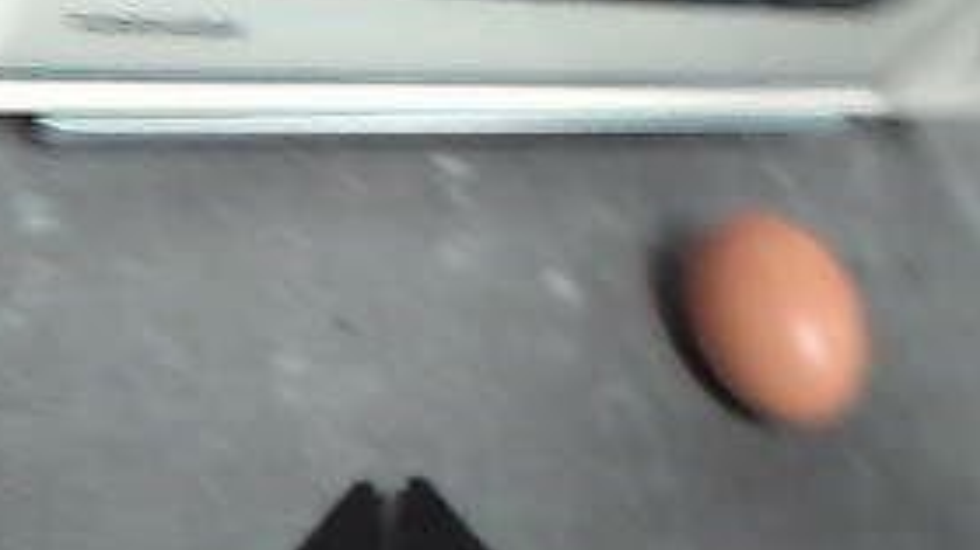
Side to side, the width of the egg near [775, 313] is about 5.7cm.
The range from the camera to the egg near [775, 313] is 42.2cm.
